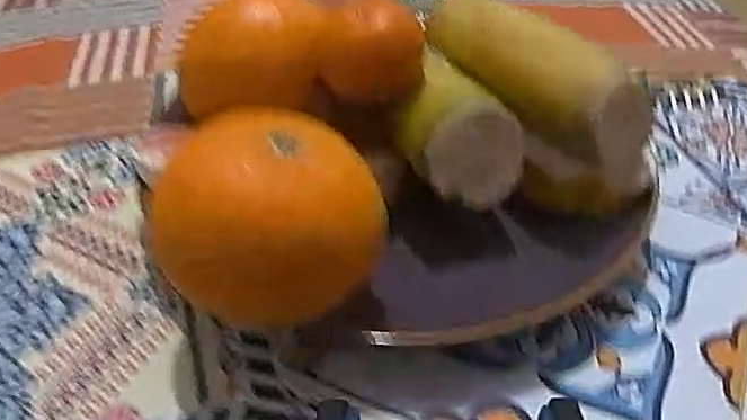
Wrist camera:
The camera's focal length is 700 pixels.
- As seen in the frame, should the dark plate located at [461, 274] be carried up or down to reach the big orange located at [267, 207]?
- up
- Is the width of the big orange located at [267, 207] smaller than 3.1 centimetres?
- no
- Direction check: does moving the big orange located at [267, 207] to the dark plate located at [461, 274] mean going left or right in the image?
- right
